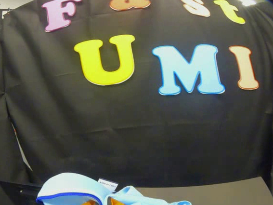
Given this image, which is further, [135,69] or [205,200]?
[135,69]

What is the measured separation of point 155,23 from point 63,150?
1004mm

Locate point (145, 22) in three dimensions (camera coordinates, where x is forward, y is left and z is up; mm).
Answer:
(796, -76, 532)

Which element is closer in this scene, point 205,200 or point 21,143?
point 205,200

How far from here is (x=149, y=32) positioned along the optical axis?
0.81 m

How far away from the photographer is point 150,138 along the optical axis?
33.96 inches

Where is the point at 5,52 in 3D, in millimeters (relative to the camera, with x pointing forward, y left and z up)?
(689, 763, 435)

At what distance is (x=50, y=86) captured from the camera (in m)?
0.81

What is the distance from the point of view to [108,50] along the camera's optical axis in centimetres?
83.2

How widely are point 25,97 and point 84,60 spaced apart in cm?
41.6

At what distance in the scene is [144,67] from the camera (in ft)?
2.75

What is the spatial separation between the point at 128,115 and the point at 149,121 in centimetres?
12.2

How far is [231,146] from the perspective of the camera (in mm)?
827

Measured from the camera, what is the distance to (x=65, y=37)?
2.618 ft

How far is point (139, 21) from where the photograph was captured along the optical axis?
0.80 m

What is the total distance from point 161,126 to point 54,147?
63.9cm
